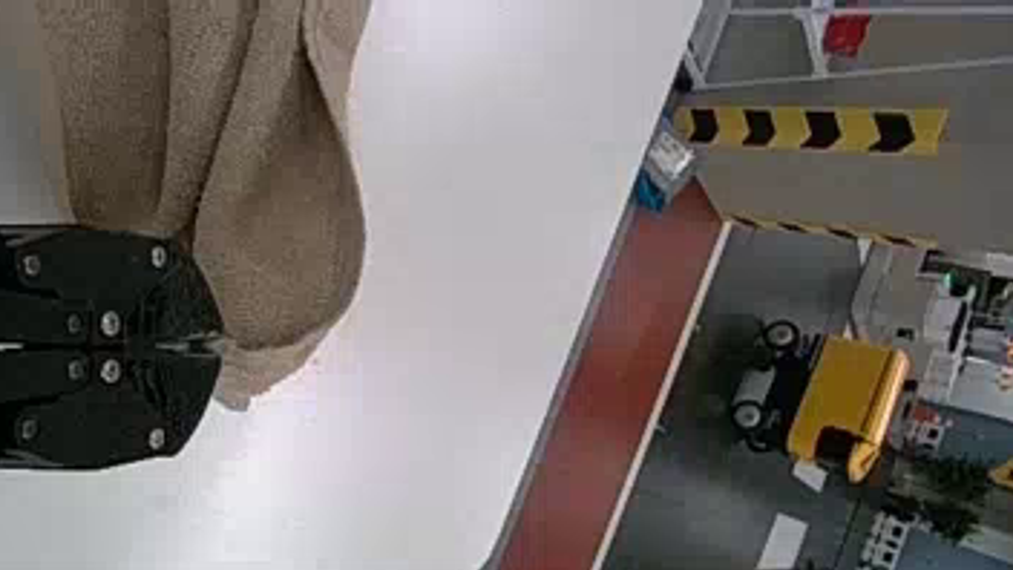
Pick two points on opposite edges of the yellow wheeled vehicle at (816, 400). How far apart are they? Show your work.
Physical size ≈ 74.8 cm
Endpoints: (797, 460), (838, 337)
Apparent size = √((838 − 797)² + (460 − 337)²) = 130 px
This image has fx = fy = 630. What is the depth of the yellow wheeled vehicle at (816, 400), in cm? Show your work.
Depth = focal length × physical size / apparent size = 630 × 74.8 / 130 = 362.5 cm
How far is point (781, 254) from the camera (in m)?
3.762
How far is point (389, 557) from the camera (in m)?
0.459
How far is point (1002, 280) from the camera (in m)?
8.076
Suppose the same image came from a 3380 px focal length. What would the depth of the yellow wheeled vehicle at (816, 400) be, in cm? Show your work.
Depth = focal length × physical size / apparent size = 3380 × 74.8 / 130 = 1944.8 cm
